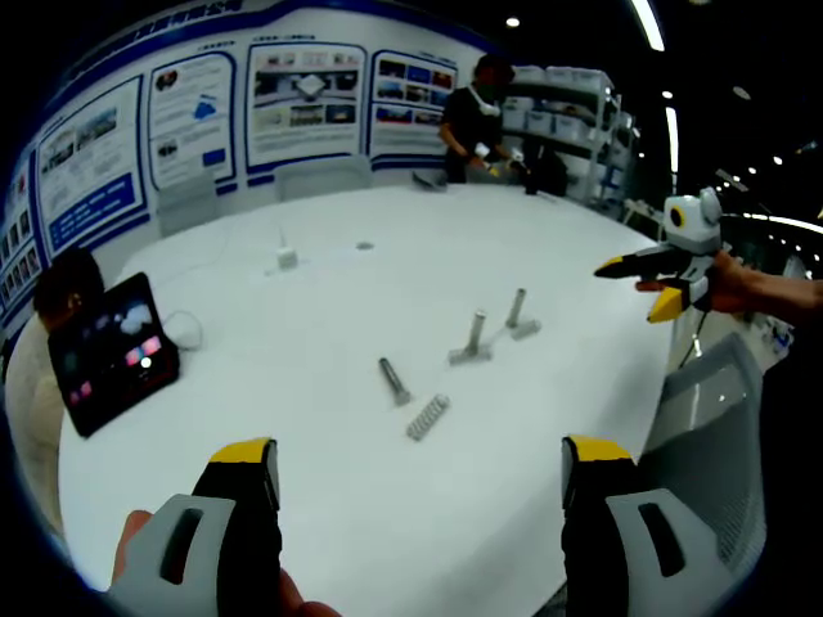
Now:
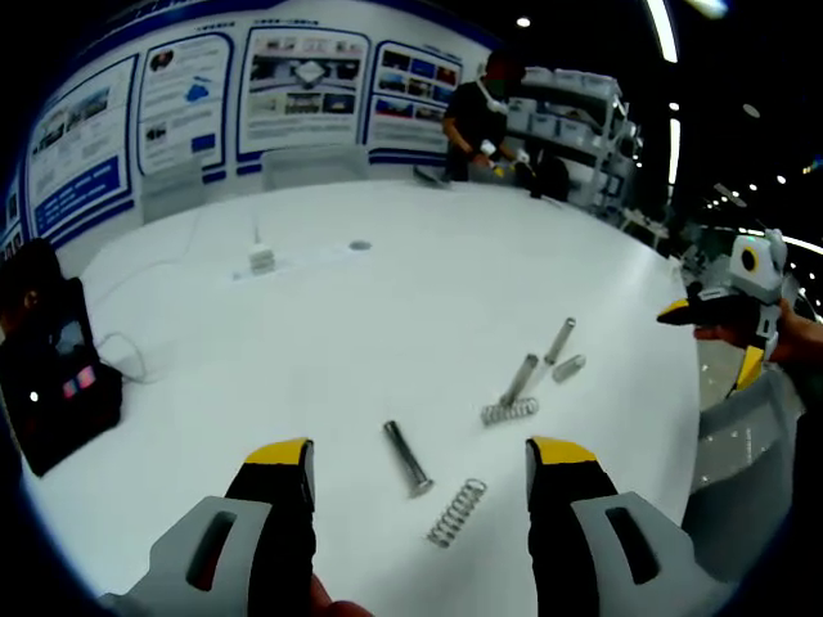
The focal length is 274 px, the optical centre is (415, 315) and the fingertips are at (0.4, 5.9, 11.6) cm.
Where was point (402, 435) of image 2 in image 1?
[391, 368]
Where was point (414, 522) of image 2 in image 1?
[395, 424]
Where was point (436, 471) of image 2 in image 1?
[414, 388]
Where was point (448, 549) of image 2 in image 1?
[419, 443]
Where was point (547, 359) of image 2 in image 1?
[508, 322]
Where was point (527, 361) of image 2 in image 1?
[477, 316]
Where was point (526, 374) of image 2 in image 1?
[479, 326]
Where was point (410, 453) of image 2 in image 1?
[396, 377]
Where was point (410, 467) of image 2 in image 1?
[395, 384]
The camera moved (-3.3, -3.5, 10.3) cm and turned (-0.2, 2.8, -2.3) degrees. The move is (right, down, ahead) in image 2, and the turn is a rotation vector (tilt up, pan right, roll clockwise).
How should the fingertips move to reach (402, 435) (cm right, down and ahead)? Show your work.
Same point in image 1: (391, 368)
Lens distortion: too large to triangulate
Depth by eye ≈ 19.4 cm
Right of the camera ≈ -1.0 cm
Down from the camera ≈ 9.1 cm
Offset = (right, down, depth) - fingertips = (-1.0, 9.1, 19.4) - (0.4, 5.9, 11.6) = (-1.4, 3.2, 7.8) cm
Between the fingers? no
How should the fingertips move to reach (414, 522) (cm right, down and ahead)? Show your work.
Same point in image 1: (395, 424)
Lens distortion: too large to triangulate
Depth by eye ≈ 14.0 cm
Right of the camera ≈ -0.1 cm
Down from the camera ≈ 13.4 cm
Offset = (right, down, depth) - fingertips = (-0.1, 13.4, 14.0) - (0.4, 5.9, 11.6) = (-0.5, 7.5, 2.4) cm
Between the fingers? no
